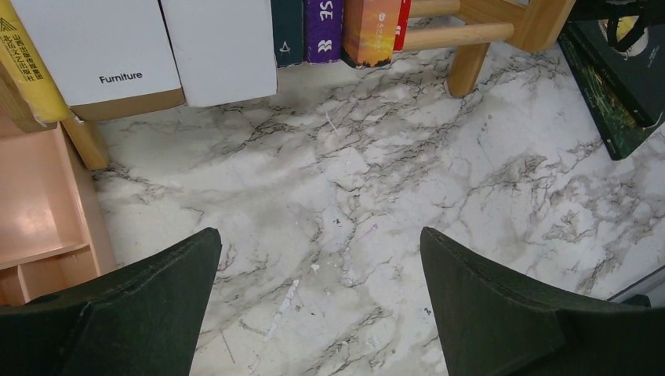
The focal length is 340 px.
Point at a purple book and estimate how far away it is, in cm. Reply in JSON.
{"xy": [324, 48], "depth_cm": 18.9}
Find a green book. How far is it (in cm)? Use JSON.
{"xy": [624, 135], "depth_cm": 46.6}
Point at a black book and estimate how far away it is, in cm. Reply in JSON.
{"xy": [631, 70], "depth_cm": 45.2}
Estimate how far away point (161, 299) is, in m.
0.096
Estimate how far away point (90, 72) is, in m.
0.126
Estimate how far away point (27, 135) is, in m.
0.209
